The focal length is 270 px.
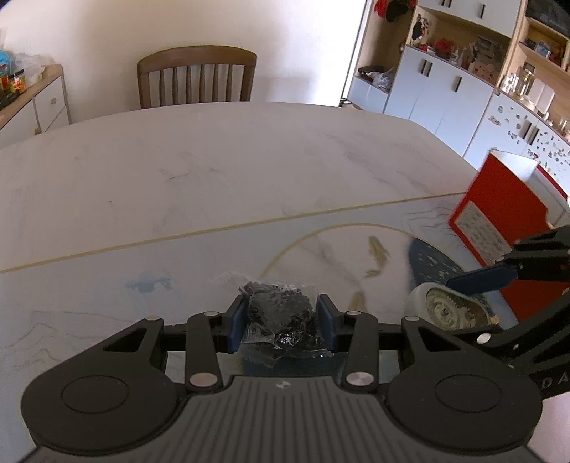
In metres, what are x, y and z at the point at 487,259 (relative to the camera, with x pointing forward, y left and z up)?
(0.238, -0.236, -0.024)

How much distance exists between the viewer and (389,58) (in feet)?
7.672

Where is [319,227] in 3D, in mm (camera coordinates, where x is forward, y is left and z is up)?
(243, -34, 10)

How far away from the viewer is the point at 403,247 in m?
0.243

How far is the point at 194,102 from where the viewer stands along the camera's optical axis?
0.922m

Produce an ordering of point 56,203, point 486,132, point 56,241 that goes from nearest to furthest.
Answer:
1. point 56,241
2. point 56,203
3. point 486,132

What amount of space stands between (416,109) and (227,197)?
7.910 ft

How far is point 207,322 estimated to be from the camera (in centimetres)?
9.9

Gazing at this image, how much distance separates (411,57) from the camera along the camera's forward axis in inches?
70.86

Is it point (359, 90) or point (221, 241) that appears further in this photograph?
point (359, 90)

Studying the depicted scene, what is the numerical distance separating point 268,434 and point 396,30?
11.102 feet

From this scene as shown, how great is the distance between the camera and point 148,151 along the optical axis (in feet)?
0.941

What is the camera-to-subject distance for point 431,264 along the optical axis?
235mm

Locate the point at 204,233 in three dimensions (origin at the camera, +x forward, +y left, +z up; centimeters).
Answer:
(21.6, 6.4, 0.4)

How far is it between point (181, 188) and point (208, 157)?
0.063 m

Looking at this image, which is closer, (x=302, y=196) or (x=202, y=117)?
(x=302, y=196)

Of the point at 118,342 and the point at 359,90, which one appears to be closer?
the point at 118,342

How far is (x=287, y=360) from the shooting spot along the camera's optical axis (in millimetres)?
148

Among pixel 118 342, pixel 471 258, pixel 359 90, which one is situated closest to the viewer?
pixel 118 342

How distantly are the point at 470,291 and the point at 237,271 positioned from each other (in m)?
0.177

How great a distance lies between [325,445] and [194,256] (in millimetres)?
179

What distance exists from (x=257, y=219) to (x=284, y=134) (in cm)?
18.1

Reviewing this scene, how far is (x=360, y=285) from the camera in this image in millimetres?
205
